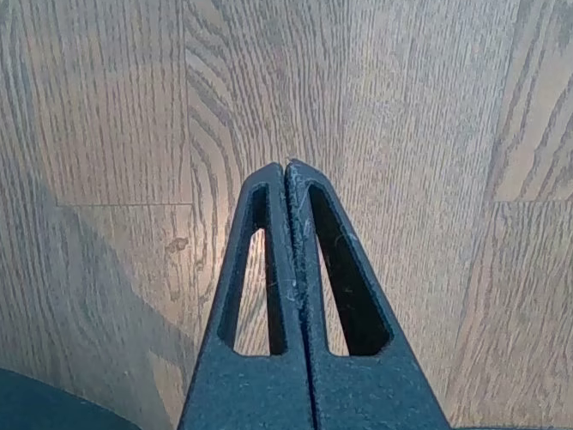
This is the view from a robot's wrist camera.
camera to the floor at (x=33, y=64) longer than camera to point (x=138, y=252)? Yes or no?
no

